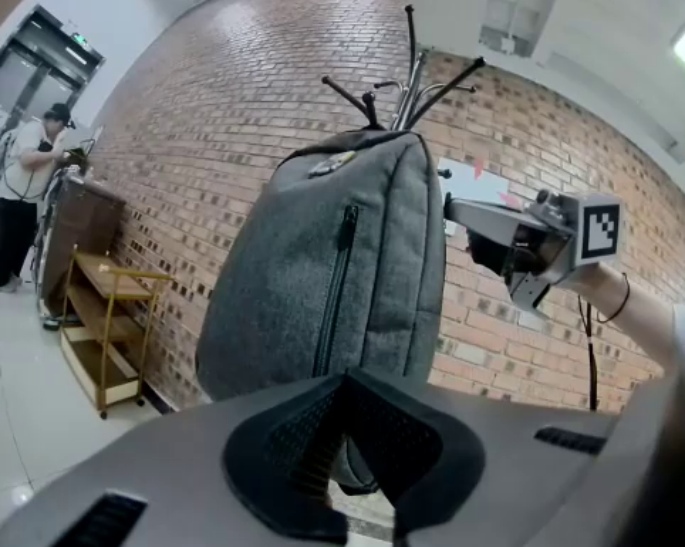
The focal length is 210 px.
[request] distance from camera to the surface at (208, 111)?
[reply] approx. 39.9 inches
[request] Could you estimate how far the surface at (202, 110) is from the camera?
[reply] approx. 40.4 inches
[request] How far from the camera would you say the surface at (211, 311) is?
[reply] approx. 9.6 inches
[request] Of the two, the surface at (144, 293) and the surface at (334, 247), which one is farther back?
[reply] the surface at (144, 293)
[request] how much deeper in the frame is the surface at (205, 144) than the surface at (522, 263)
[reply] approx. 30.9 inches
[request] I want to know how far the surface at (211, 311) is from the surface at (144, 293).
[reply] approx. 39.4 inches
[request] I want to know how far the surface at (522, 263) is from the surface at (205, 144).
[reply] approx. 56.8 inches
